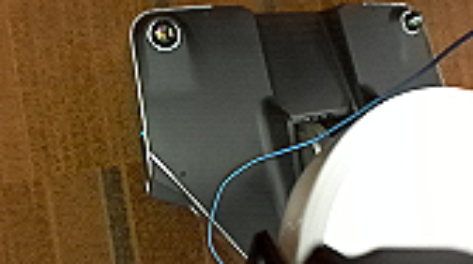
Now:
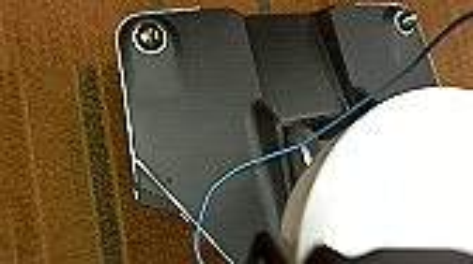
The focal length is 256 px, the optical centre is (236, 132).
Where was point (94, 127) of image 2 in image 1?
[119, 229]
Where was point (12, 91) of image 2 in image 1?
[39, 200]
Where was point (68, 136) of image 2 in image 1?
[95, 240]
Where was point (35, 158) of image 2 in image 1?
out of view
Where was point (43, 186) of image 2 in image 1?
out of view
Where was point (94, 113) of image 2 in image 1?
[119, 215]
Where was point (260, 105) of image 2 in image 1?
moved
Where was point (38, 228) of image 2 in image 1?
out of view
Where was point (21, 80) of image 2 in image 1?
[47, 188]
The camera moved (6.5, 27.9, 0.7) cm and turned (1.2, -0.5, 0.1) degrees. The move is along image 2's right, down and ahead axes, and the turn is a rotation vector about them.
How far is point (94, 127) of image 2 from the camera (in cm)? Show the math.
Same point in image 1: (119, 229)
Lens distortion: small
Without the rotation = (119, 229) rotated by (-1.2, 0.5, -0.1) degrees = (121, 235)
Parallax in y = 235 − 127 = 108 px
Pixels from centre = 235 − 132 = 103 px
Depth = (focal length × move down − pixels from centre × move ahead) / parallax = (256 × 27.9 − 103 × 0.7) / 108 = (7142.4 − 72.1) / 108 = 7070.3 / 108 = 65.5 cm
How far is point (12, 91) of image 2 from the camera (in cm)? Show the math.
Same point in image 1: (39, 200)
Lens distortion: small
Without the rotation = (39, 200) rotated by (-1.2, 0.5, -0.1) degrees = (42, 206)
Parallax in y = 206 − 91 = 115 px
Pixels from centre = 206 − 132 = 74 px
Depth = (focal length × move down − pixels from centre × move ahead) / parallax = (256 × 27.9 − 74 × 0.7) / 115 = (7142.4 − 51.8) / 115 = 7090.6 / 115 = 61.7 cm
